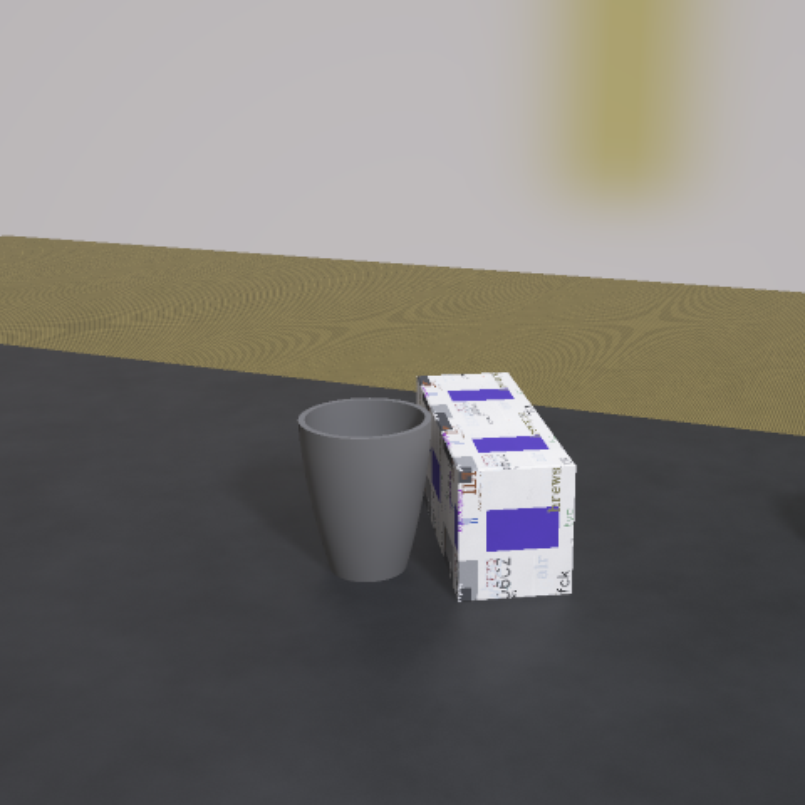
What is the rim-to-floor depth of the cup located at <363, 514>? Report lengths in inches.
2.8
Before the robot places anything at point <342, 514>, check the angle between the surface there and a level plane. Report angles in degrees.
80
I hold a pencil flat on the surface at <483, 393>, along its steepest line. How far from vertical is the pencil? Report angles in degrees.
90
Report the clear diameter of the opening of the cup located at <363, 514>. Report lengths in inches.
2.2
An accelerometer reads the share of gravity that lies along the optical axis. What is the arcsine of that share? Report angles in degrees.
17
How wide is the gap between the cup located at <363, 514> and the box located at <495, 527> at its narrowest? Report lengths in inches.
0.3
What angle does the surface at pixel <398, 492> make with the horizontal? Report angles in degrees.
82
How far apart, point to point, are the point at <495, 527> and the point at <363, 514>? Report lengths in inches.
2.4
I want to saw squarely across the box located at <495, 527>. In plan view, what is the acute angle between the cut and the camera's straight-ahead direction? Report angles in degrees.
84
